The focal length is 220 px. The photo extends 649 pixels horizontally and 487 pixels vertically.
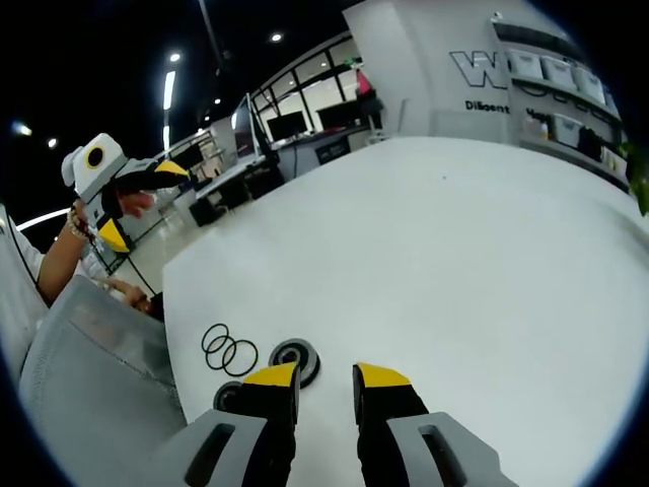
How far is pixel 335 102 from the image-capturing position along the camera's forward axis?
2.87 meters

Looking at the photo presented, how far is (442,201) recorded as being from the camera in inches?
12.74

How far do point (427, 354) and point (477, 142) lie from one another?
3.066 feet

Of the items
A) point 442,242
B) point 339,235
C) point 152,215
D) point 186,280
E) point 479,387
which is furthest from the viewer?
point 152,215

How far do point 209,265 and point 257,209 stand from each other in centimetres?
23.4

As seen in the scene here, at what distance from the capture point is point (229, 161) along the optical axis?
4.02 metres

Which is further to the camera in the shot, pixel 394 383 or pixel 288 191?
pixel 288 191

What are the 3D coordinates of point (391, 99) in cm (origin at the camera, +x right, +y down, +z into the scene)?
(66.8, -163.2, 169.7)

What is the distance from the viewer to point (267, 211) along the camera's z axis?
20.15 inches

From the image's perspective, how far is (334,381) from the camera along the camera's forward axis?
0.493ft

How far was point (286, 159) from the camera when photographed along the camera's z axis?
2013 millimetres

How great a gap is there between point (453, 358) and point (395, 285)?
0.10 metres

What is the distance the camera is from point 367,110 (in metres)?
1.90

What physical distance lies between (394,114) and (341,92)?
1.49 metres

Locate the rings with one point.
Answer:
[228,350]

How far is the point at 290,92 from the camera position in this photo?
3240mm

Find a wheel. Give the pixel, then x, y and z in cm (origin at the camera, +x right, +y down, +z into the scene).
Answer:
(294, 357), at (-2.6, 7.9, 15.6)

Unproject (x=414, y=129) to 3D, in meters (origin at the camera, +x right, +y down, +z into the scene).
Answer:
(0.772, -1.142, 1.541)

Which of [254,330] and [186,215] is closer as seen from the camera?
[254,330]
